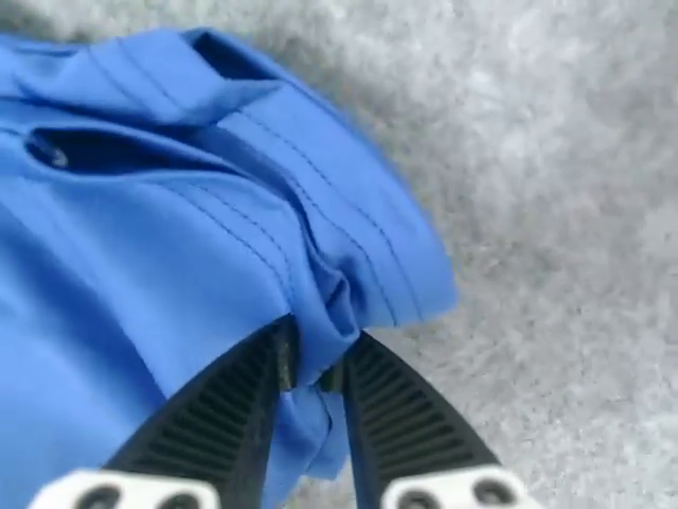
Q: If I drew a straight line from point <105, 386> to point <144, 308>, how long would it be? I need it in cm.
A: 3.0 centimeters
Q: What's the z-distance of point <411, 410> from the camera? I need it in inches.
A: 3.8 inches
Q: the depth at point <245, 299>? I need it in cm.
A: 14.3 centimeters
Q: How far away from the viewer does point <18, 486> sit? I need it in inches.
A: 6.6 inches
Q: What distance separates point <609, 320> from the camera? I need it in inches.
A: 6.7 inches
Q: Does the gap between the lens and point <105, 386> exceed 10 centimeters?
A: yes
